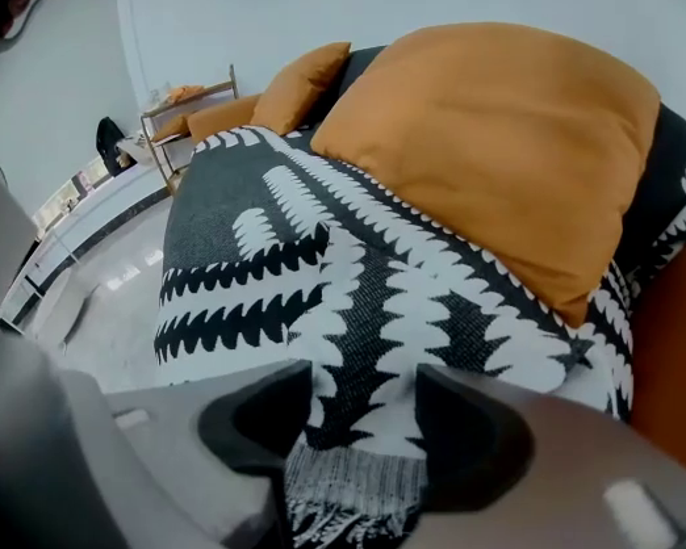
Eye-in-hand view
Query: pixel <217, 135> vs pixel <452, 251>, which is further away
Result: pixel <217, 135>
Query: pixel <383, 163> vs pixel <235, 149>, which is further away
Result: pixel <235, 149>
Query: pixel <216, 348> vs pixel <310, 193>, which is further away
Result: pixel <310, 193>
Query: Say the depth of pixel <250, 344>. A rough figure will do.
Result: approximately 14 centimetres
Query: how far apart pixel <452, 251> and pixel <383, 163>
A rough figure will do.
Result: approximately 17 centimetres
